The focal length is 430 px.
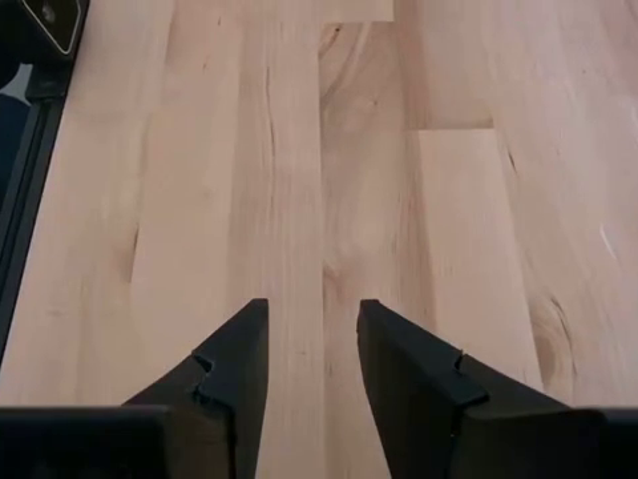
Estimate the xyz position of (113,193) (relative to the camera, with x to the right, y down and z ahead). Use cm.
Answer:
(-10.6, -2.4, 21.4)

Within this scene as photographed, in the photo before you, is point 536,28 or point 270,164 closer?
point 270,164

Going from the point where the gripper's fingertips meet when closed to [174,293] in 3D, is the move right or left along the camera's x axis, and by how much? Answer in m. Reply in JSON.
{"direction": "left", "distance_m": 0.068}

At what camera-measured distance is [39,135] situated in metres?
0.225

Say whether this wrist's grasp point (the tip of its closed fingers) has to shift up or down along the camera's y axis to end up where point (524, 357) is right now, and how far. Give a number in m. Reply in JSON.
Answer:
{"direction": "down", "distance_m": 0.031}

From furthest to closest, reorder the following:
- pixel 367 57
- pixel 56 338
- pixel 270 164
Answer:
pixel 367 57 > pixel 270 164 > pixel 56 338

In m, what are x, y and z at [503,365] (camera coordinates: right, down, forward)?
(0.078, 0.054, 0.192)

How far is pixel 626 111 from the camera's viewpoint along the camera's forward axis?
0.244m

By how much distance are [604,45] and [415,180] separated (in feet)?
0.469

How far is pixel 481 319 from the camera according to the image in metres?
0.199

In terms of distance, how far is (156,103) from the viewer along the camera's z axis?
0.236m

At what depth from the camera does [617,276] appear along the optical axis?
0.687 feet

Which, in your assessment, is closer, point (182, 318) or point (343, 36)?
point (182, 318)

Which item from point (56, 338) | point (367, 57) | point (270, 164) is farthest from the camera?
point (367, 57)

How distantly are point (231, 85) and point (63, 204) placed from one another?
0.112m

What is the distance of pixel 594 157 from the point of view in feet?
0.763

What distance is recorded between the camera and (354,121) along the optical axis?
0.774 feet

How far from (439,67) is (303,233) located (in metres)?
0.128

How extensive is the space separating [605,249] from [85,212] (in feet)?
0.830

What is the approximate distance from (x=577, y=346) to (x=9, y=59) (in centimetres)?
32.8

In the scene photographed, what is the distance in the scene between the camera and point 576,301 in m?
0.204

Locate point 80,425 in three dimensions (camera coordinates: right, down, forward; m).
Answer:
(-0.020, 0.015, 0.033)

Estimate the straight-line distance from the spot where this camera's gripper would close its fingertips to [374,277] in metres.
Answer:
0.098

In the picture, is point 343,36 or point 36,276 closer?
point 36,276

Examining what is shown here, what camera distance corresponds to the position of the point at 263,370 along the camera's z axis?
0.090 meters

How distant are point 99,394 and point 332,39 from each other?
0.745 feet

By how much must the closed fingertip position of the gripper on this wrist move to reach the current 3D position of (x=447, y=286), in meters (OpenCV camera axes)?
(0.058, 0.002, 0.094)
